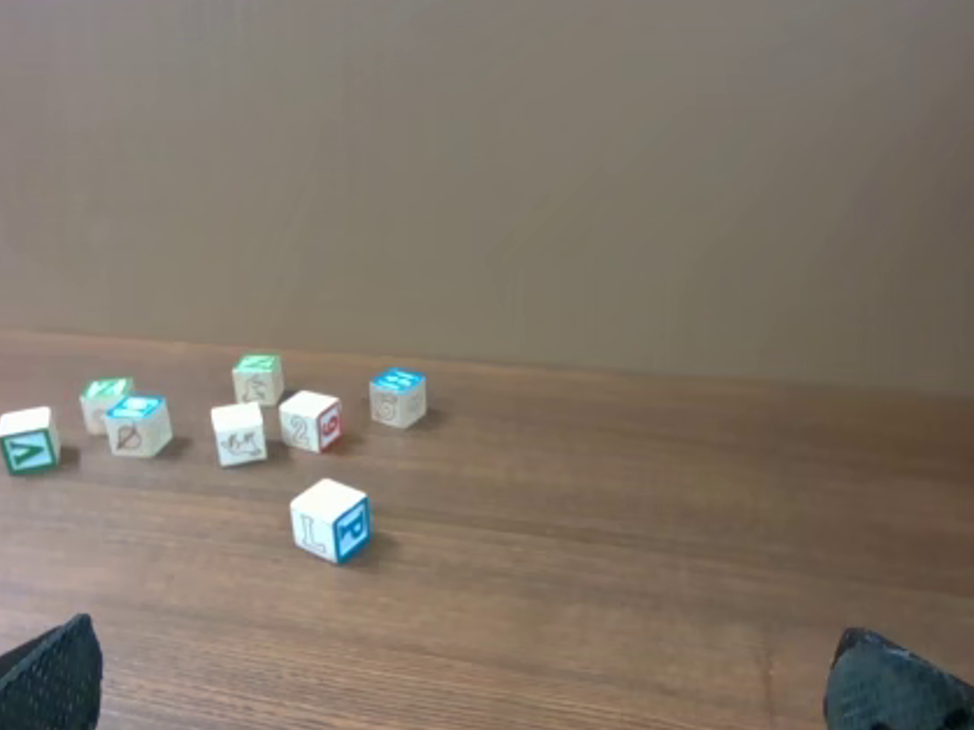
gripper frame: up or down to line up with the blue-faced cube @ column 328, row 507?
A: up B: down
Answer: B: down
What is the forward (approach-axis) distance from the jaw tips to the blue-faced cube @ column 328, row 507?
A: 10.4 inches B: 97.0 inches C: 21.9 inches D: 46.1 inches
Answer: A: 10.4 inches
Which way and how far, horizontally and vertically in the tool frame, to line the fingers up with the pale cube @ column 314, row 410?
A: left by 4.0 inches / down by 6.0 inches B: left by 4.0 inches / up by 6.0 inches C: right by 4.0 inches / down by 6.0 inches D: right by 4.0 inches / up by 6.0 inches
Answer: A: left by 4.0 inches / down by 6.0 inches
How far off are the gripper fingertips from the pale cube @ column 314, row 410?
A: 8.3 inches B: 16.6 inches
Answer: B: 16.6 inches
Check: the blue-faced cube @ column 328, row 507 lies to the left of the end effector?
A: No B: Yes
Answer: B: Yes
